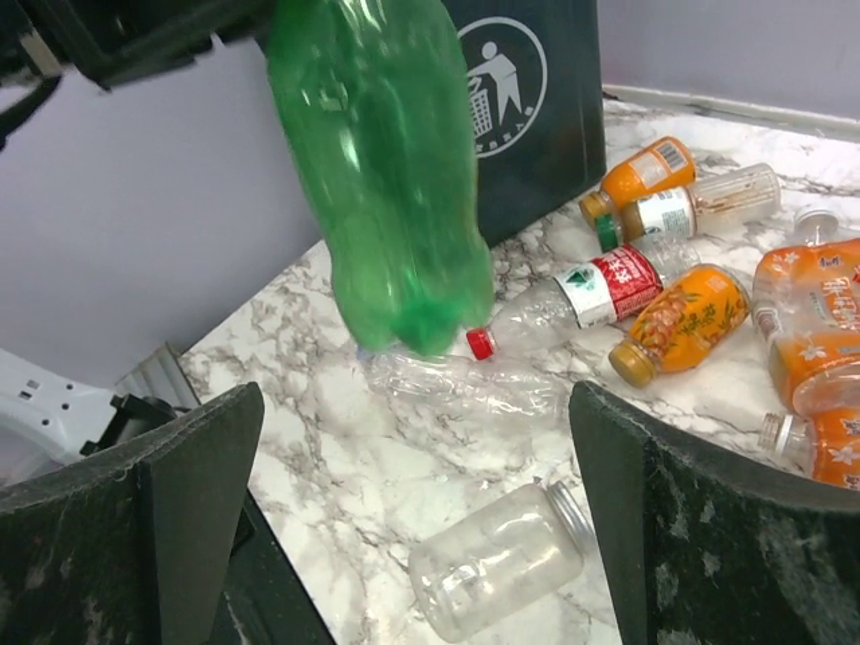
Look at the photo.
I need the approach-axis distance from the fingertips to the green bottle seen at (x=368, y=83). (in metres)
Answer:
0.062 metres.
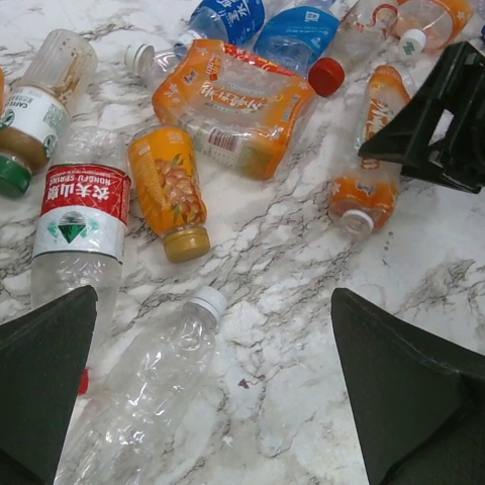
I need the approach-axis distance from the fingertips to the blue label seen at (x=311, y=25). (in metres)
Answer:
0.412 metres.
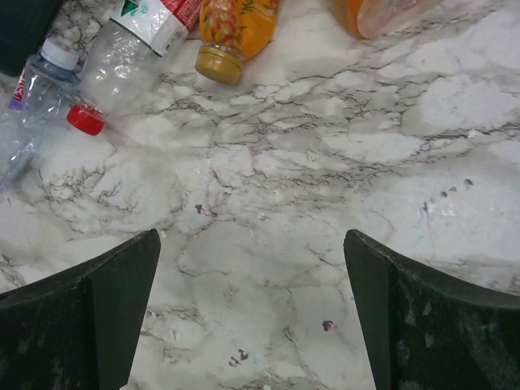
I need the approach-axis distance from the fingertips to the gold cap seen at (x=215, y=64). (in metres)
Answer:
0.176 metres.
